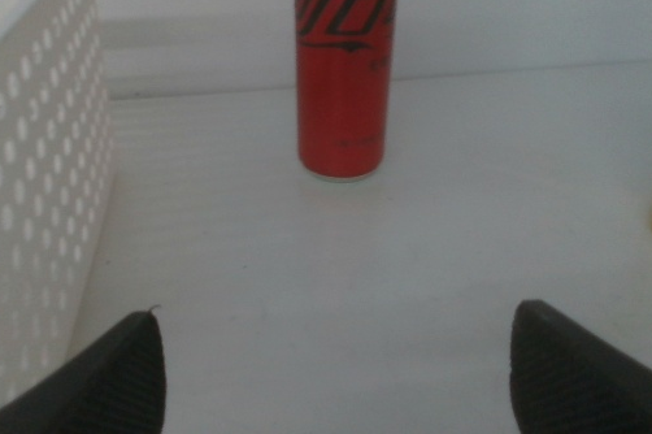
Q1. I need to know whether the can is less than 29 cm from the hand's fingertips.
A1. yes

